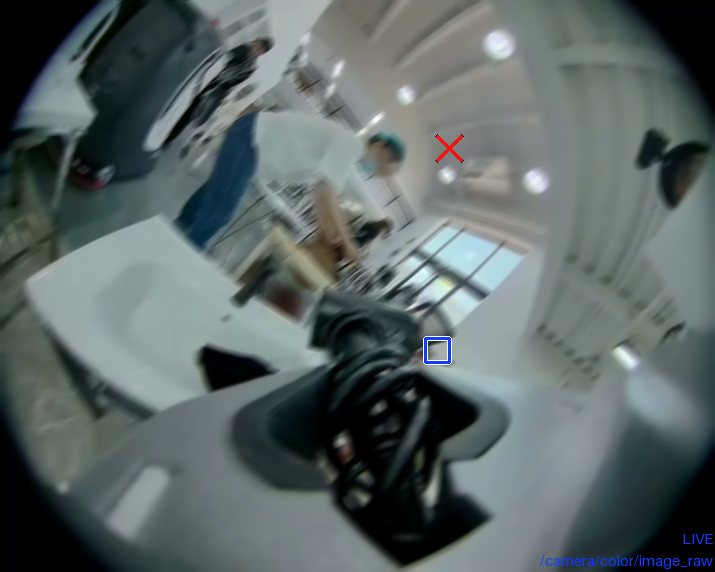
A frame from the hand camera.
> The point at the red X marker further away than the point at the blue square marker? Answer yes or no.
Yes
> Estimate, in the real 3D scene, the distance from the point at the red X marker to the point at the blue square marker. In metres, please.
6.44m
